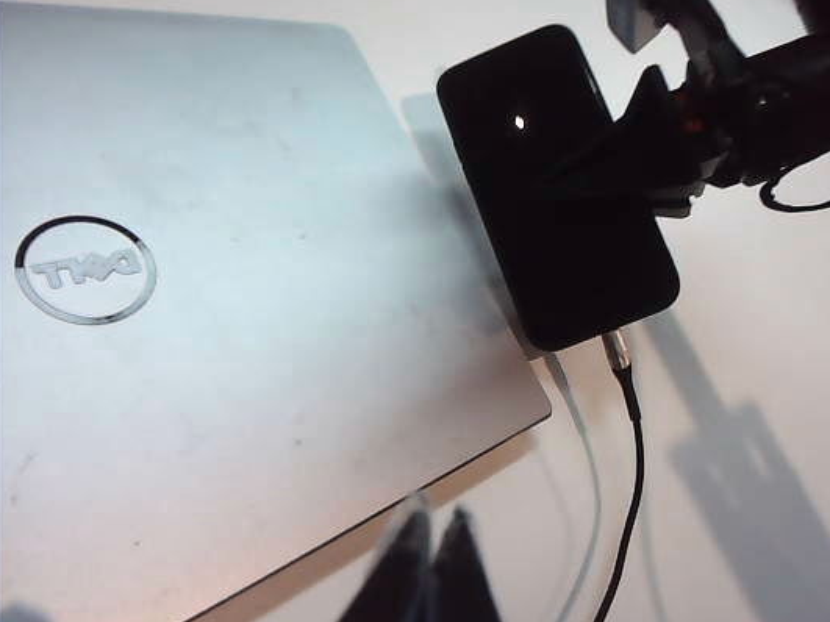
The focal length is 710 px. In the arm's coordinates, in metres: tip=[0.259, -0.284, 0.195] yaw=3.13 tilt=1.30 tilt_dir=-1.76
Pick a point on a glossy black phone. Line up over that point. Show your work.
Glossy black phone: at (580, 272)
Where the gripper would land: below the image
Gap right in the image ≈ 0.128 m
Gap up in the image ≈ 0.190 m
Image right, in the arm's axes = (cos(yaw), sin(yaw)) = (cos(3.13), sin(3.13)) = (-1.000, 0.012)
Image up, in the arm's axes = (-sin(yaw), cos(yaw)) = (-0.012, -1.000)
Move = gap right * image right + gap up * image up = 0.128 * (-1.000, 0.012) + 0.190 * (-0.012, -1.000) = (-0.130, -0.188) m
Target = tip + move = (0.259, -0.284) + (-0.130, -0.188) = (0.129, -0.472) m
Length of the move = sqrt((-0.130)^2 + (-0.188)^2) = 0.229 m
Lined up already (within 0.02 m)? 0.229 >= 0.02, so no
